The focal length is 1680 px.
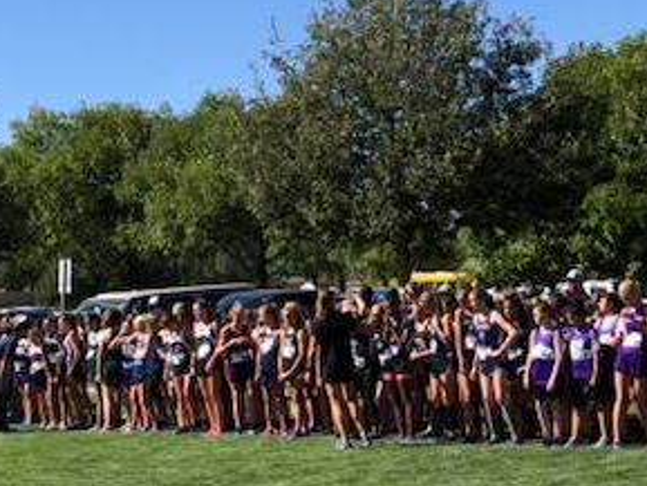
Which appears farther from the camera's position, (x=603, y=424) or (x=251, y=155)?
(x=251, y=155)

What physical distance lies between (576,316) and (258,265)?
4488cm

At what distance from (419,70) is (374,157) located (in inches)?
57.7

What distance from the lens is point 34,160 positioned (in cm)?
6189

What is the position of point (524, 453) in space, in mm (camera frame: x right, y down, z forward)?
(1582, 1652, 13219)

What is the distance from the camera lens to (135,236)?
58000 millimetres

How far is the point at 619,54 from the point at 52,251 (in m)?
25.3

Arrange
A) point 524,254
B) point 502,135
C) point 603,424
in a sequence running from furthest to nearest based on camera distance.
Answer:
1. point 524,254
2. point 502,135
3. point 603,424

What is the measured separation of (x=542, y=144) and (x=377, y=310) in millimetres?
11117

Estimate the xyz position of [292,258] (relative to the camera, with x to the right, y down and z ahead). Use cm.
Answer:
(-111, 56, 5966)

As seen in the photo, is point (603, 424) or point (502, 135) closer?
point (603, 424)

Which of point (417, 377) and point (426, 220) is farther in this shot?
point (426, 220)

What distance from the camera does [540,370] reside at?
13570mm

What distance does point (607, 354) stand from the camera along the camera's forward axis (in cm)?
1342

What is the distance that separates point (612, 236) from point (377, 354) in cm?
2450

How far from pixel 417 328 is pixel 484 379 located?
0.98 m

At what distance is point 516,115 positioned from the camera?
2569 centimetres

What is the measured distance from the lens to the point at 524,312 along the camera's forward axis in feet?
46.5

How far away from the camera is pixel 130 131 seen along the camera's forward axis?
6235 centimetres

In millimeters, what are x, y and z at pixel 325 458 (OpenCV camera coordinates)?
(19, 1739, 13633)

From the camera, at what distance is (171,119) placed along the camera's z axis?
61308mm

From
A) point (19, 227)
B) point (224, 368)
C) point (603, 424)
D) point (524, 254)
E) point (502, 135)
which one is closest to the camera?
point (603, 424)

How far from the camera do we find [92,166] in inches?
2379
